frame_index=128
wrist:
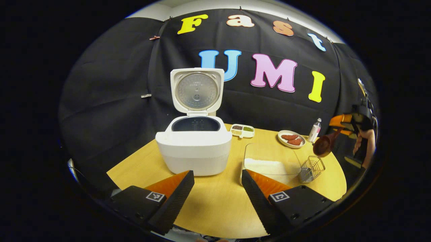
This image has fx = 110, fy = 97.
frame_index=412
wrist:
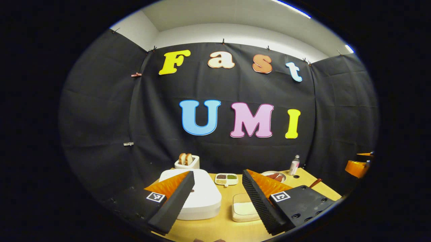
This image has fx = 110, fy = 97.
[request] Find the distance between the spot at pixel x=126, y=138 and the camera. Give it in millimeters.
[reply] That's 687 millimeters.
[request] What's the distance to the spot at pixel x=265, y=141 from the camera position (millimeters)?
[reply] 795 millimeters.
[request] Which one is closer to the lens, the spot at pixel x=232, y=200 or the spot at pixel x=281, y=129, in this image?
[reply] Looks like the spot at pixel x=232, y=200.
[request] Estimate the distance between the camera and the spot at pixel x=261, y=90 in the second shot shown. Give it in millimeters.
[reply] Roughly 776 millimeters.
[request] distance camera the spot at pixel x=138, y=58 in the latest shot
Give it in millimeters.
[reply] The depth is 724 millimeters.
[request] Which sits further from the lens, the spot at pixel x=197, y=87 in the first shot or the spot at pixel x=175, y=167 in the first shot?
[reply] The spot at pixel x=197, y=87 in the first shot is further.
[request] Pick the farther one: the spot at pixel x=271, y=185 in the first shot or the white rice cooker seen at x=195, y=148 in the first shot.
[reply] The white rice cooker seen at x=195, y=148 in the first shot is more distant.
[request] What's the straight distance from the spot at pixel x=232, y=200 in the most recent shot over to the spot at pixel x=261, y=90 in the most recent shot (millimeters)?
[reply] Close to 887 millimeters.
